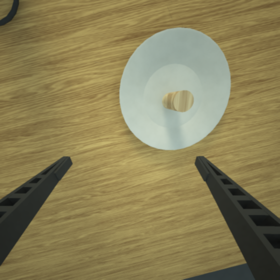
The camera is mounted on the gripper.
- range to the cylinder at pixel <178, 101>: 18cm
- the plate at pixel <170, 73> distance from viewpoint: 22cm
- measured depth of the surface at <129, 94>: 22cm
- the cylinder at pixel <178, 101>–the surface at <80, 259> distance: 55cm
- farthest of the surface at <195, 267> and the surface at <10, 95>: The surface at <195, 267>
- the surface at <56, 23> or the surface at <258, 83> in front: The surface at <56, 23>
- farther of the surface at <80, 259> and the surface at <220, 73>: The surface at <80, 259>
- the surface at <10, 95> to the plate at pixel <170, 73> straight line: 30cm
